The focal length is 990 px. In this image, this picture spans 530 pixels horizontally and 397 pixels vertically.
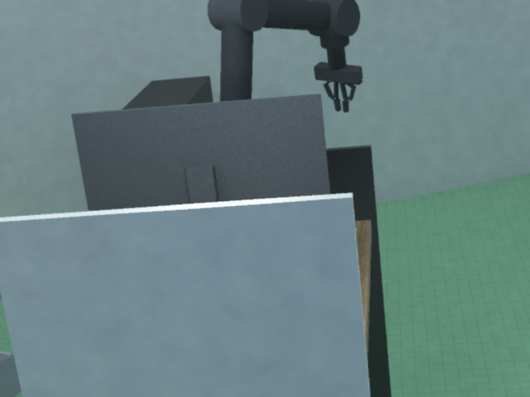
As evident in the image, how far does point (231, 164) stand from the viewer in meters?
2.02

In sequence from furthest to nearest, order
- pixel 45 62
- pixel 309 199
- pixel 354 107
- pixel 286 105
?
pixel 354 107, pixel 45 62, pixel 286 105, pixel 309 199

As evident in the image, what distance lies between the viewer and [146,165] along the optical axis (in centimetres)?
204.1

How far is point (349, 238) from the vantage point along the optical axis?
1.50 m

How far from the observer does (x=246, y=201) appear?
1.52m

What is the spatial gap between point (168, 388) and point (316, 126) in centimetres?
62.9

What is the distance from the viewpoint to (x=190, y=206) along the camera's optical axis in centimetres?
152.3

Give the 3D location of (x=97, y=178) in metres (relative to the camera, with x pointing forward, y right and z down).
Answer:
(2.065, -0.351, -0.042)

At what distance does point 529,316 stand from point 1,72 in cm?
245.3

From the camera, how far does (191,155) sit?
202.1 cm

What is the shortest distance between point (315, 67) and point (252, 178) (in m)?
0.57

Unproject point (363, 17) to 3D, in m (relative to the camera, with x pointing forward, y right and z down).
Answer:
(4.710, 0.469, -0.864)

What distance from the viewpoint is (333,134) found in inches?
190.32

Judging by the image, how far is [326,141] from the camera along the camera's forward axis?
483.4 centimetres

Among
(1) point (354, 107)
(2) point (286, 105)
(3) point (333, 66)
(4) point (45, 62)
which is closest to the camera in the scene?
(2) point (286, 105)

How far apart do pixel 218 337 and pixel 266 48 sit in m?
3.18

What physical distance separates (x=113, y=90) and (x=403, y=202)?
1.56 metres

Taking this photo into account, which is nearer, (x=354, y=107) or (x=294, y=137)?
(x=294, y=137)

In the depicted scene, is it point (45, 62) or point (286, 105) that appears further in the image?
point (45, 62)

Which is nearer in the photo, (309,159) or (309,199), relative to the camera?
(309,199)

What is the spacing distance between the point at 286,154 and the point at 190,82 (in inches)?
86.43

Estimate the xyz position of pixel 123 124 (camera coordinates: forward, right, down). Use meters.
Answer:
(2.019, -0.289, -0.152)

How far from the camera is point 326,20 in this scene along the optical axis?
7.711 feet
